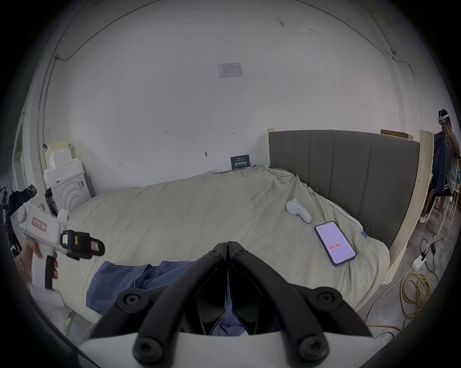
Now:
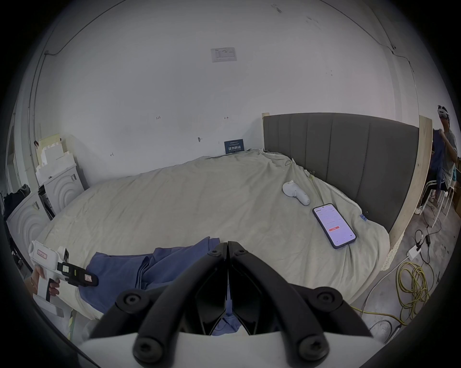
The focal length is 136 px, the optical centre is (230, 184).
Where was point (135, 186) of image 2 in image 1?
[142, 197]
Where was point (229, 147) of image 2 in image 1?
[235, 162]
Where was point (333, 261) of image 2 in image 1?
[332, 278]
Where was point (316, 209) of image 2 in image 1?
[318, 227]
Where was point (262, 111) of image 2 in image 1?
[267, 127]
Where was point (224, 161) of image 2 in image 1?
[230, 177]
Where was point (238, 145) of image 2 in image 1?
[244, 160]
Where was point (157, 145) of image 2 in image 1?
[165, 158]
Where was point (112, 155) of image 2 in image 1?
[121, 166]
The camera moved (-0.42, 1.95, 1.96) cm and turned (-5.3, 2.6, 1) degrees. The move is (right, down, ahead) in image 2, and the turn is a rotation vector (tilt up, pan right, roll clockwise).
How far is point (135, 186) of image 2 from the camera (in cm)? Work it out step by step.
In image 1: (142, 197)
Lens distortion: too large to triangulate
Estimated depth ≈ 80.2 cm
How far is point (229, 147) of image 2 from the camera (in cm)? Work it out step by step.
In image 1: (235, 162)
Lens distortion: small
Corrected for the turn = (235, 162) rotated by (5.3, -2.6, -1) degrees = (228, 149)
Shift in y = 149 - 147 = 2 px, too small to triangulate
Estimated depth ≈ 123.8 cm
